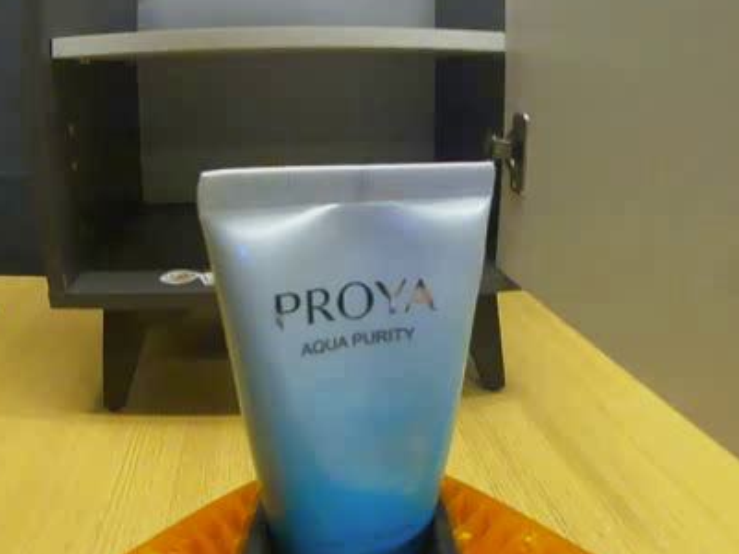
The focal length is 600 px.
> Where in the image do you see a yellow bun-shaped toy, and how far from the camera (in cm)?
I can't tell, because I don't see any yellow bun-shaped toy.
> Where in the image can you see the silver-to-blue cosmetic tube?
(345, 367)
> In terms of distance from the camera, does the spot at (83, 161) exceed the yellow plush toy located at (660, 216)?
This image doesn't seem to have a yellow plush toy in it.
